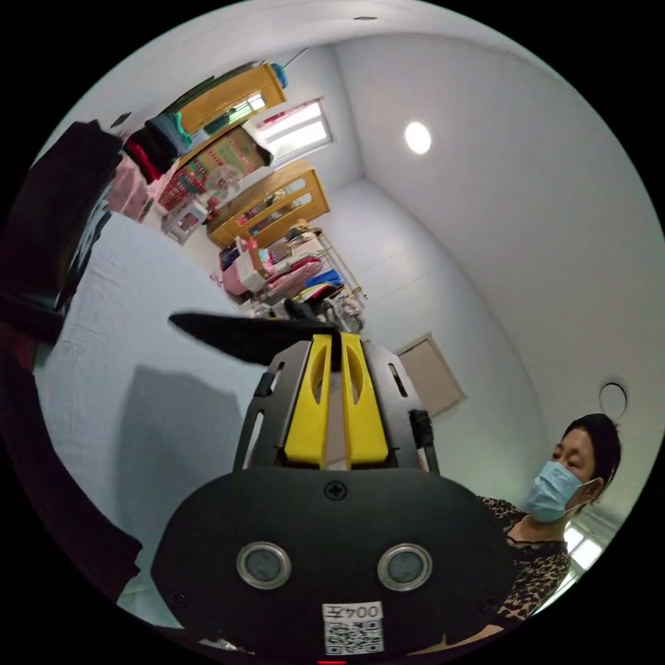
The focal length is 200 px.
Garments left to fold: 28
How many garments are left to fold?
There are 28 garments left to fold.
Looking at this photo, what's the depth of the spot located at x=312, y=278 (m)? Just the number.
2.83
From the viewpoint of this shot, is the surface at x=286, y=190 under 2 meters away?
no
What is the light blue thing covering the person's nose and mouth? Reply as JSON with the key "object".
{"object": "face mask"}
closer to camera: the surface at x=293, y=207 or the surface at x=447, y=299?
surface at x=447, y=299
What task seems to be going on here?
Handling dark clothing on a bed
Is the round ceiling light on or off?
On
